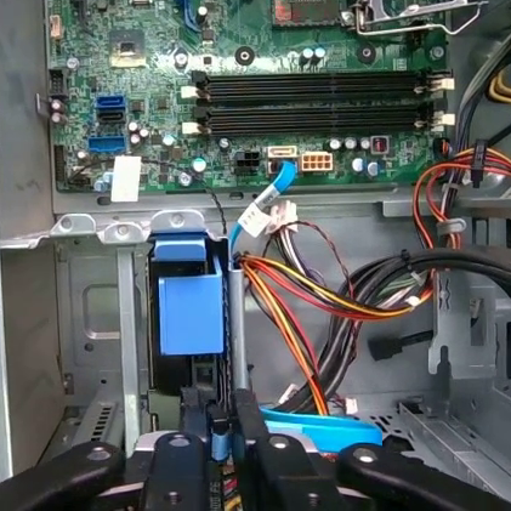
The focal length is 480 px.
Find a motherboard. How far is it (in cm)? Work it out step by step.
Position in the image: (208, 55)
Endpoints: (49, 60), (446, 60)
Size in the image = 446 - 49 = 397 px
True size ≈ 24.4 cm
Depth = focal length * true size / size in the image = 480 * 24.4 / 397 = 29.5 cm
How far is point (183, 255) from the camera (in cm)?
15.4
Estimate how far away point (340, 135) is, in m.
0.294
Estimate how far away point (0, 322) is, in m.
0.150
